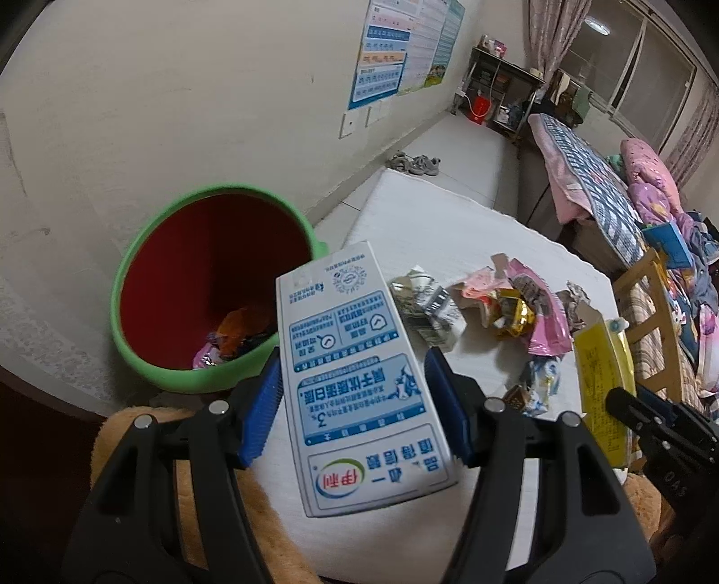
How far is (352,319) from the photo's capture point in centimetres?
11.0

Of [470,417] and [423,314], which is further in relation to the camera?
[423,314]

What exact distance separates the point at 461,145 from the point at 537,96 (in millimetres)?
1246

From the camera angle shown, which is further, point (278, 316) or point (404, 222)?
point (404, 222)

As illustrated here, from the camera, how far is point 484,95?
6.294 ft

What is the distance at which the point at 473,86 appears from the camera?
76.68 inches

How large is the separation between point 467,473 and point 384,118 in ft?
3.79

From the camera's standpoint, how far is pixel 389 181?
41.3 centimetres

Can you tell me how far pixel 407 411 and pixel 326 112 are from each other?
0.75 meters

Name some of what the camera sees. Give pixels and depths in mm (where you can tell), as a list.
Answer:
- yellow box [602,372]
- green bin [134,252]: 246 mm

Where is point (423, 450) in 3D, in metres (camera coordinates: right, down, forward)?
(0.020, 0.051, 0.072)

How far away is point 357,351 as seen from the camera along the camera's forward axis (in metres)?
0.10

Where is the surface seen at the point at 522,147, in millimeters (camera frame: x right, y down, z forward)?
(1345, -1107, 1764)

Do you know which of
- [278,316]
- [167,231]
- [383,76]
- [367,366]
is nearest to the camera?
[367,366]

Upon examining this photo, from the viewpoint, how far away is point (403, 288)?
28.6cm

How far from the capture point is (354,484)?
0.07 m

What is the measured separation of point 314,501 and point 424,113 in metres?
1.84

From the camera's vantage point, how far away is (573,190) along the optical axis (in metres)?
0.62
